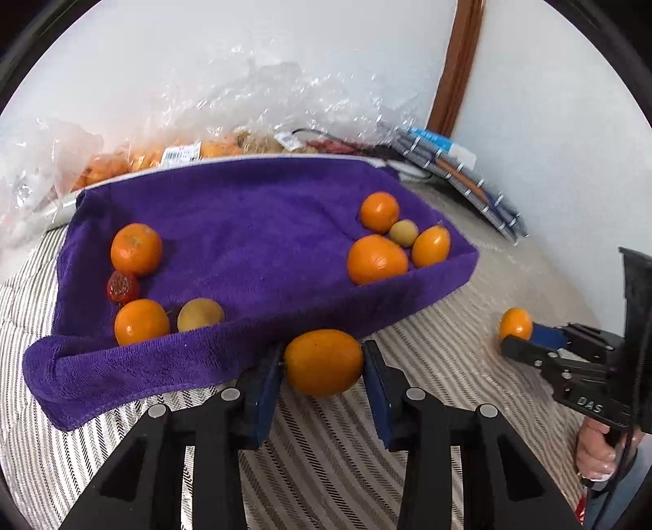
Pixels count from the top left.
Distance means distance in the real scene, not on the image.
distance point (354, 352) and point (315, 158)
approx. 25.3 centimeters
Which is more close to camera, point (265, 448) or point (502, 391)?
point (265, 448)
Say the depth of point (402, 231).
approx. 21.4 centimeters
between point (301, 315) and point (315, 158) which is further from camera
point (315, 158)
